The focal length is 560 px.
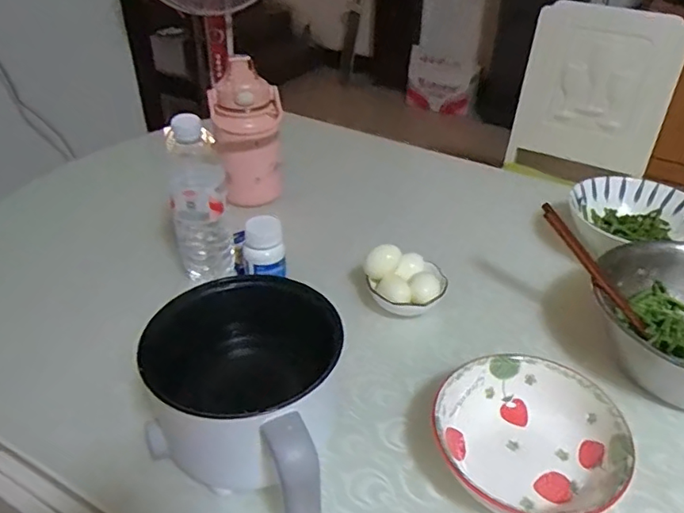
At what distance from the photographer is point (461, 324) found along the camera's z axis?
2.382ft

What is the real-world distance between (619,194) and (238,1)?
45.46 inches

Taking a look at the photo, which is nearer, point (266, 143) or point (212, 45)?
point (266, 143)

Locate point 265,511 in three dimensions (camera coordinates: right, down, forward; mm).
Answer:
(-68, 228, 501)

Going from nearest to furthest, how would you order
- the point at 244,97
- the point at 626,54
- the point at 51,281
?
1. the point at 244,97
2. the point at 51,281
3. the point at 626,54

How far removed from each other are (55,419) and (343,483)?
100.5 centimetres

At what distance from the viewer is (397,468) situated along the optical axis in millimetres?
533

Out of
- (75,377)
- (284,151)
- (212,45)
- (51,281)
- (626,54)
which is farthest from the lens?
(212,45)

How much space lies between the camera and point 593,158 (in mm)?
1543

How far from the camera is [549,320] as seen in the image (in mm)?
719

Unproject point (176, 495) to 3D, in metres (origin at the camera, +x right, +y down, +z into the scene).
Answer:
(-0.151, 0.219, 0.520)

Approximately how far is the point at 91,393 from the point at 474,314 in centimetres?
96.1

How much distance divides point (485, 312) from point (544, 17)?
1083 mm

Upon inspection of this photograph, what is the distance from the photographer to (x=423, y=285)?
70.8 cm

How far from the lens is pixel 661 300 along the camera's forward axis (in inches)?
27.43

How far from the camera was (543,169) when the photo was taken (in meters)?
1.625

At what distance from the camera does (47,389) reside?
4.222 feet

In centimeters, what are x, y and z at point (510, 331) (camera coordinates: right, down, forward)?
(21.9, 9.8, 71.4)

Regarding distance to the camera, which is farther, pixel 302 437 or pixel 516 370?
pixel 516 370

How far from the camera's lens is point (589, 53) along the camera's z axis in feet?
4.776

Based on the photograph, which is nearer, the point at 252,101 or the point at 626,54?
the point at 252,101

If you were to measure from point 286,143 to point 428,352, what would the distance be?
1.490 ft

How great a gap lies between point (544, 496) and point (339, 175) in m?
0.703
